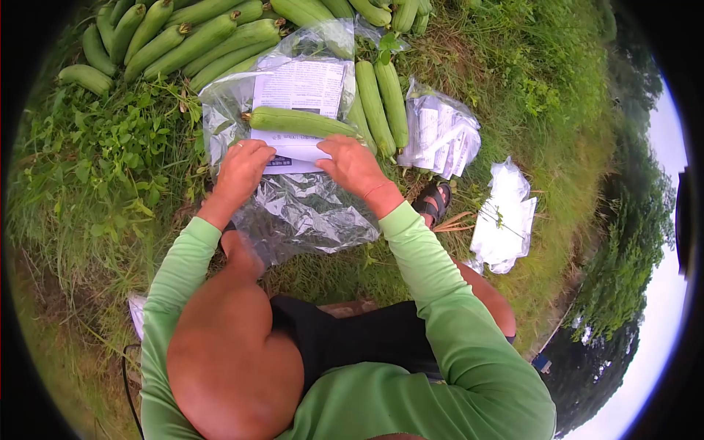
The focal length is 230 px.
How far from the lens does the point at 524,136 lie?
2.533 ft

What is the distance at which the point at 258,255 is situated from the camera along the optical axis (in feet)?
1.675

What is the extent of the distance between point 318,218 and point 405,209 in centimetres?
23.2

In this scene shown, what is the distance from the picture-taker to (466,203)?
737mm

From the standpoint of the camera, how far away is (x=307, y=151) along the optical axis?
481 mm

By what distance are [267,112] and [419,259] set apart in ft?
1.297

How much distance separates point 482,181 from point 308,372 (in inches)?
30.28

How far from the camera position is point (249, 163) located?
1.109 ft

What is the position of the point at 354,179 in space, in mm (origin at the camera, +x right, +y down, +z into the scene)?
(4, -73, 365)

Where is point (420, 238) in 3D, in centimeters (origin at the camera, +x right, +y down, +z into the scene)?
(11.0, 2.3, 34.8)

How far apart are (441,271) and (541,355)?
324.9 centimetres

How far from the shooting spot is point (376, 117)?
0.502 metres

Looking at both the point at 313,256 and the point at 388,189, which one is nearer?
the point at 388,189

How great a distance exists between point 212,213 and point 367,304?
17.15 inches

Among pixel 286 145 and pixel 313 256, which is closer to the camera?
pixel 286 145

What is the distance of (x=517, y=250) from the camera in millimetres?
946

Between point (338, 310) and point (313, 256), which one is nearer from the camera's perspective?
point (338, 310)

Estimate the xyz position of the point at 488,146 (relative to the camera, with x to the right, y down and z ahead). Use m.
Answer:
(0.468, -0.268, 0.637)

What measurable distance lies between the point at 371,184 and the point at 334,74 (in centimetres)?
29.0

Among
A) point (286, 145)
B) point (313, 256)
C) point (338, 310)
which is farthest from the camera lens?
point (313, 256)

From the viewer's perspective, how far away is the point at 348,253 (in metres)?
0.638

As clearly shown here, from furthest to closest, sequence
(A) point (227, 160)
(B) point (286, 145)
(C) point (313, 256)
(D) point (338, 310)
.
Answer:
(C) point (313, 256) > (D) point (338, 310) > (B) point (286, 145) > (A) point (227, 160)

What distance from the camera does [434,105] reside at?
51.4 cm
